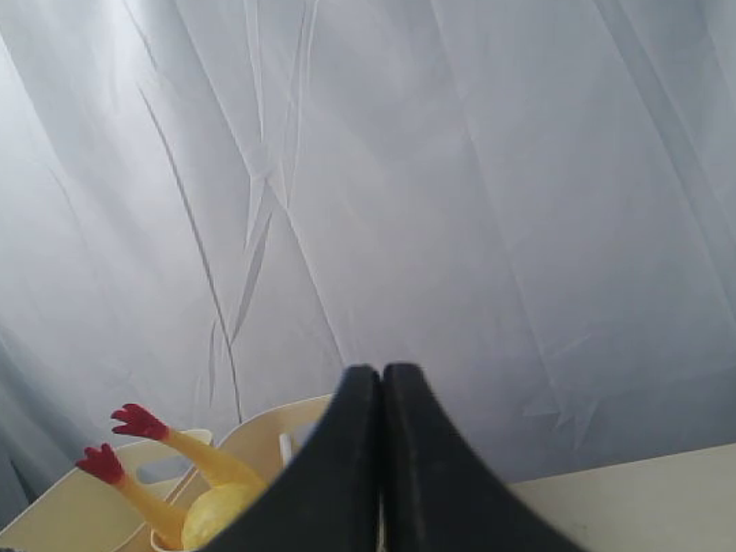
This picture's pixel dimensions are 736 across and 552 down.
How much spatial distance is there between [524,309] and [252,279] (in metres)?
0.345

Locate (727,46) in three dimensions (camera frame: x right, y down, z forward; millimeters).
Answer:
(365, -233, 668)

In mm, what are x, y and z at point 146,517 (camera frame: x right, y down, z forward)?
(-177, 193, 559)

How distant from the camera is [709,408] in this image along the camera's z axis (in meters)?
0.789

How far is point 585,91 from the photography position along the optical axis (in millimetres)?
711

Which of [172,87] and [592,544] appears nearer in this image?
[592,544]

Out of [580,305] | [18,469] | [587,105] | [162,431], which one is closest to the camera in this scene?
[162,431]

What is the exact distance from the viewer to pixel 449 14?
2.342ft

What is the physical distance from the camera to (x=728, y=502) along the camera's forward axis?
0.600 m

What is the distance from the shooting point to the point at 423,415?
0.097 metres

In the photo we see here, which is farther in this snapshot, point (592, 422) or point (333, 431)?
point (592, 422)

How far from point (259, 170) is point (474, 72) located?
0.285 meters

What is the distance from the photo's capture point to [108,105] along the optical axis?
0.839 metres

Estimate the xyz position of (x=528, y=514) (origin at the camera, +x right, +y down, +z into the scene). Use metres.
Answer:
(0.017, 0.025, 0.074)

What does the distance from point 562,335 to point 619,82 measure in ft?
0.972

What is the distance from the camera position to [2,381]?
1136mm

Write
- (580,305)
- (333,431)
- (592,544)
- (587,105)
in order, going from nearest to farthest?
(333,431) → (592,544) → (587,105) → (580,305)

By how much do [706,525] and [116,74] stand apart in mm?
791

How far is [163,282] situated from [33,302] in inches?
8.35

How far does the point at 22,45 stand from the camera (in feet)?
2.765

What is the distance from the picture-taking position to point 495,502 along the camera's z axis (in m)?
0.076

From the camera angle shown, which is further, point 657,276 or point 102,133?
point 102,133

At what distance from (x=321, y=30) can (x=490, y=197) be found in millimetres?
272
